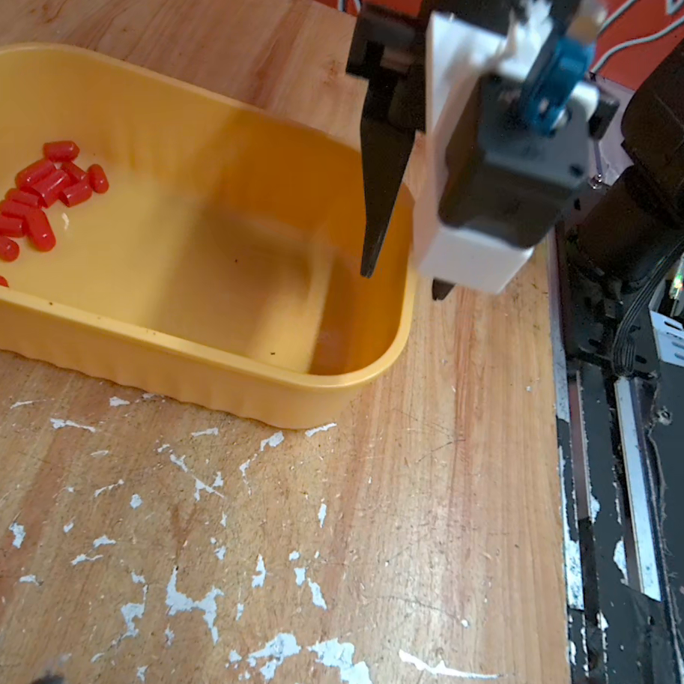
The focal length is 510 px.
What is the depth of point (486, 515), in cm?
28.0
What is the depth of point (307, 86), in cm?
43.2
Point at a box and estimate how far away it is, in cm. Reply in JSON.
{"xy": [142, 347], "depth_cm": 22.0}
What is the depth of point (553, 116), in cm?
14.2
